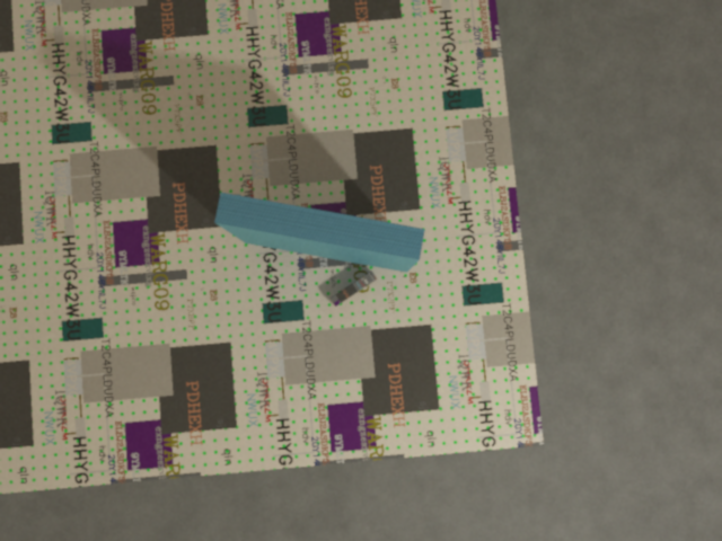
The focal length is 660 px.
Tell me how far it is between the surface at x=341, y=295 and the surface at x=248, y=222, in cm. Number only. 20.0
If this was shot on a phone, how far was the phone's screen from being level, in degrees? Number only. 4
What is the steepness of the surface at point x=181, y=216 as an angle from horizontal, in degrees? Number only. 0
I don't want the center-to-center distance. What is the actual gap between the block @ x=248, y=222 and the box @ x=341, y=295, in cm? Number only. 0.7
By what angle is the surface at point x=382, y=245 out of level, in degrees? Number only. 0
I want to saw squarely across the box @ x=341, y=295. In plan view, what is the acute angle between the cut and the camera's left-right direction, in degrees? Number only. 57
